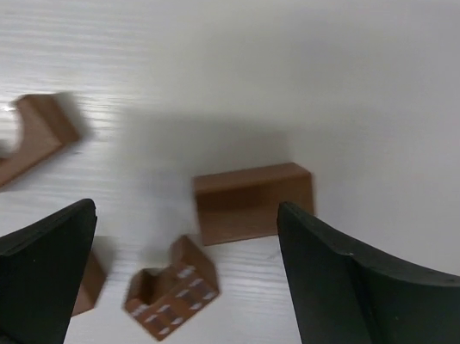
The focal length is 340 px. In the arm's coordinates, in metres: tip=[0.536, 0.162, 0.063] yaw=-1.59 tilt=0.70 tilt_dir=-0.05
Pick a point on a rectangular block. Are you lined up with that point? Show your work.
Rectangular block: pixel (252, 202)
Going straight down, the gripper lands at: (186, 185)
Gap right in the image ≈ 0.034 m
Gap up in the image ≈ -0.003 m
Image right, in the arm's axes = (cos(yaw), sin(yaw)) = (cos(-1.59), sin(-1.59)) = (-0.019, -1.000)
Image up, in the arm's axes = (-sin(yaw), cos(yaw)) = (1.000, -0.019)
Move = gap right * image right + gap up * image up = 0.034 * (-0.019, -1.000) + (-0.003) * (1.000, -0.019) = (-0.004, -0.034) m
Goal = tip + move = (0.536, 0.162) + (-0.004, -0.034) = (0.532, 0.128) m
Length of the move = sqrt((-0.004)^2 + (-0.034)^2) = 0.034 m
Lined up (within 0.02 m)? 0.034 >= 0.02, so no
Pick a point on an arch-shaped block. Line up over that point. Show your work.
Arch-shaped block: pixel (9, 168)
Going straight down, the gripper lands at: (186, 185)
Gap right in the image ≈ -0.083 m
Gap up in the image ≈ 0.015 m
Image right, in the arm's axes = (cos(yaw), sin(yaw)) = (cos(-1.59), sin(-1.59)) = (-0.019, -1.000)
Image up, in the arm's axes = (-sin(yaw), cos(yaw)) = (1.000, -0.019)
Move = gap right * image right + gap up * image up = -0.083 * (-0.019, -1.000) + 0.015 * (1.000, -0.019) = (0.017, 0.083) m
Goal = tip + move = (0.536, 0.162) + (0.017, 0.083) = (0.553, 0.245) m
Length of the move = sqrt(0.017^2 + 0.083^2) = 0.085 m
Lined up to begin with (within 0.02 m)? 0.085 >= 0.02, so no
